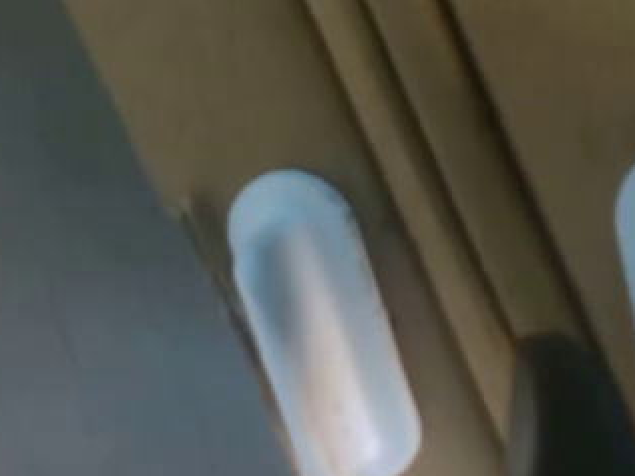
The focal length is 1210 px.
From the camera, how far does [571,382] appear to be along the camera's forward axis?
102mm

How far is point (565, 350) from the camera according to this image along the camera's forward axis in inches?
4.34

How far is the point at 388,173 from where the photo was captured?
0.422 feet

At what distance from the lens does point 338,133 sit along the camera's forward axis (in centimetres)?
12.9

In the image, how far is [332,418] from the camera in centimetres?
13.8

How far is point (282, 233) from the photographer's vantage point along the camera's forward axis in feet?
0.433

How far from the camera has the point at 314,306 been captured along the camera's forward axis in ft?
0.439

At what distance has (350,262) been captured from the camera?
13.2cm

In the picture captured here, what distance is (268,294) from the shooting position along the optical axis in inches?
5.29
